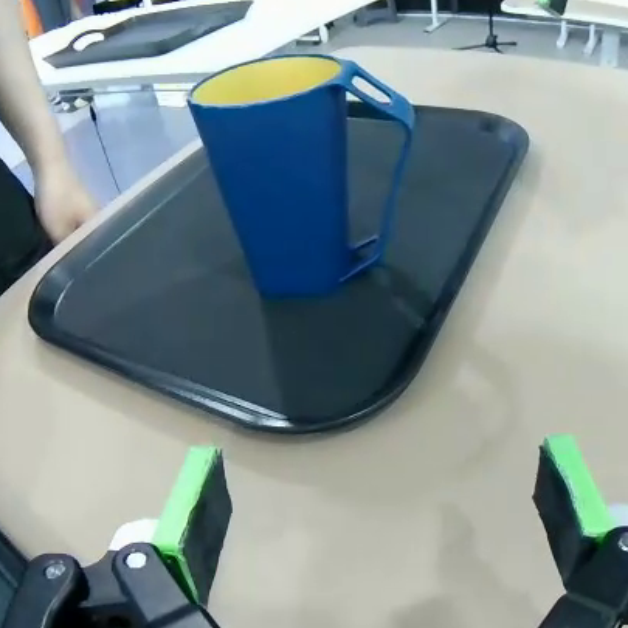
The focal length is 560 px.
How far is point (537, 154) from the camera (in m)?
0.430
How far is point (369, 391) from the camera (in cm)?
25.7
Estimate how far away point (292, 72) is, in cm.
27.2
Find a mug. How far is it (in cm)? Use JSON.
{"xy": [298, 174], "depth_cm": 25.8}
